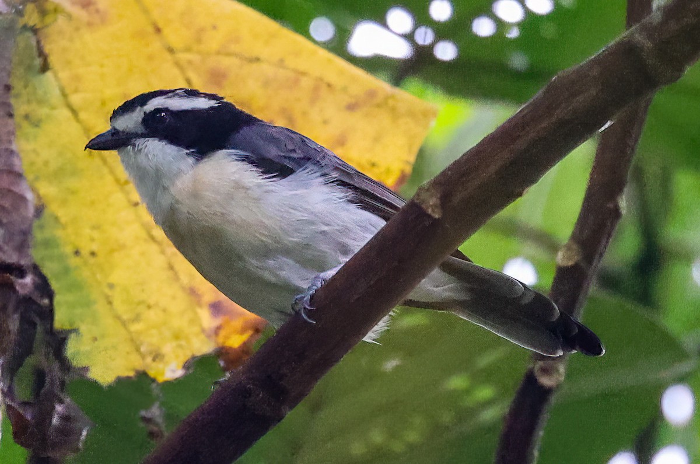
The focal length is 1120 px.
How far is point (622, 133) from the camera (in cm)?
26.5
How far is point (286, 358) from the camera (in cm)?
23.5
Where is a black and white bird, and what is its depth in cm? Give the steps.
Position in the image: (293, 218)
Edge pixels: (100, 133), (597, 355)
Apparent size = sqrt((597 - 100)**2 + (355 - 133)**2) = 544 px
Physical size ~ 13.8 cm
Distance from the camera = focal length * physical size / apparent size = 1120 * 13.8 / 544 = 28.4 cm
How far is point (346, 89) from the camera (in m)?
0.295
